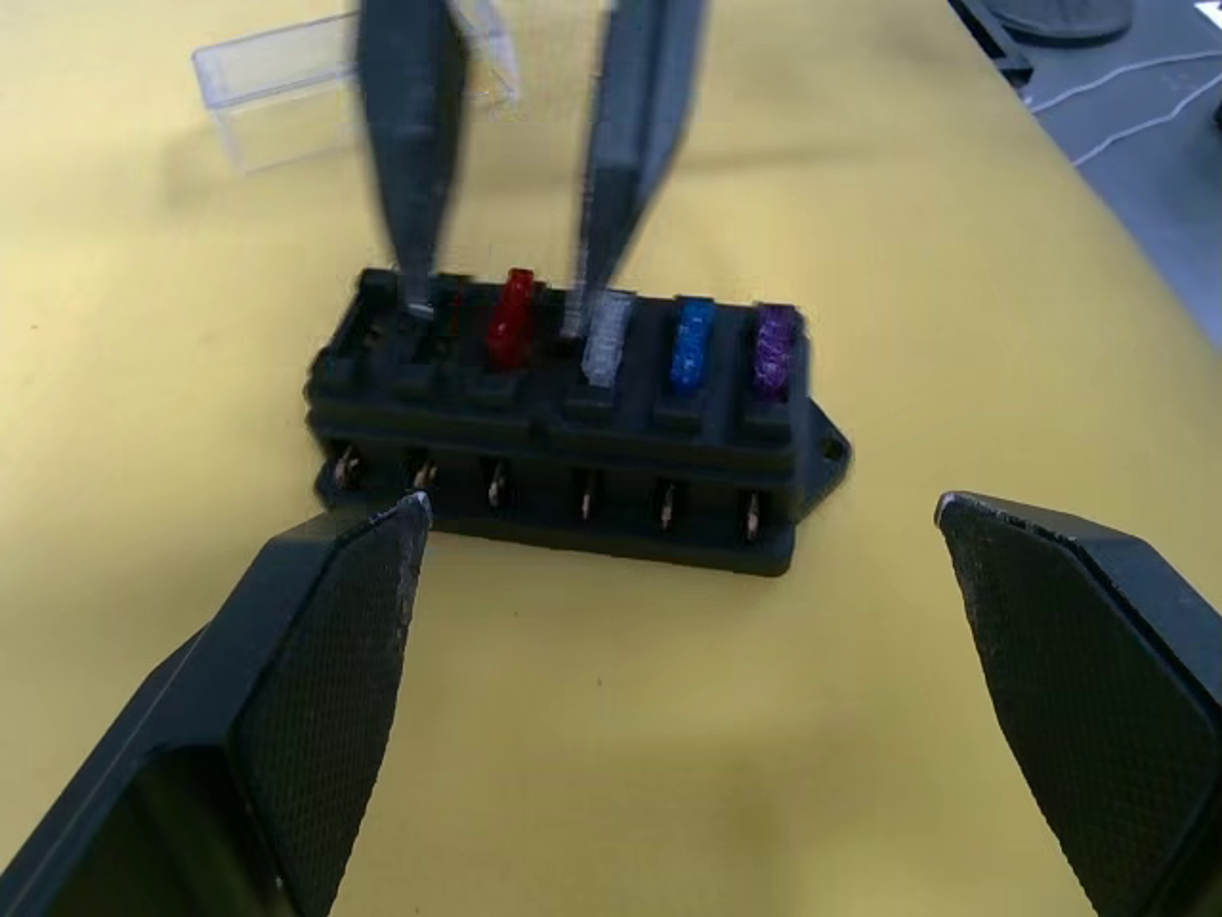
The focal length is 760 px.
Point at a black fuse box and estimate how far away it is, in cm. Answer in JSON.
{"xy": [531, 457], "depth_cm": 14.4}
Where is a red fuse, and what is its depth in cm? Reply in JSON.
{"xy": [510, 319], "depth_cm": 14.7}
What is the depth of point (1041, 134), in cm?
24.2
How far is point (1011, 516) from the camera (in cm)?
8.5
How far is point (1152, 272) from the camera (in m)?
0.203
